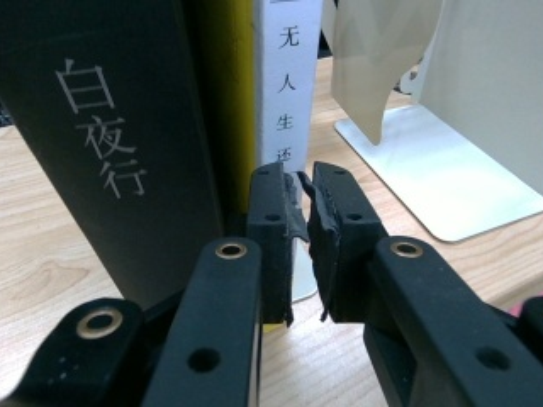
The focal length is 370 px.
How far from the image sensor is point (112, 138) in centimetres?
7.9

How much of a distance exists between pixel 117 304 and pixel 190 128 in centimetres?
4.1

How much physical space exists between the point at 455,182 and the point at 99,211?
0.727 ft

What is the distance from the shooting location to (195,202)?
9.9cm

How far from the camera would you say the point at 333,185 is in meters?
0.099

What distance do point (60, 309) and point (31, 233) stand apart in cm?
6.4

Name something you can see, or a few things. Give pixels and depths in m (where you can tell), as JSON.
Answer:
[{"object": "yellow cover", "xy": [231, 90]}, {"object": "pale metal bookend rack", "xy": [464, 143], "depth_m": 0.271}]

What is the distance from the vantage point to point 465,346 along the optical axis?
52 mm

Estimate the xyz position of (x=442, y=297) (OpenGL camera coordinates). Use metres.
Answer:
(0.029, -0.016, -0.062)

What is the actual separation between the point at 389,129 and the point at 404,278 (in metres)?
0.239

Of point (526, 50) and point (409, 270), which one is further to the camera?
point (526, 50)

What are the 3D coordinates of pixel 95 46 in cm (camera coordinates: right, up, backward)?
(-3.1, 2.8, -6.6)

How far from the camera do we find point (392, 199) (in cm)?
23.3

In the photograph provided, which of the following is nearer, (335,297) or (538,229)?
(335,297)

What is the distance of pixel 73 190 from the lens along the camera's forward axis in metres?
0.087

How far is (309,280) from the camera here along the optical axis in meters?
0.191

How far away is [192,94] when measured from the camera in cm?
7.9

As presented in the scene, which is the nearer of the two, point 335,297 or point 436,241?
point 335,297
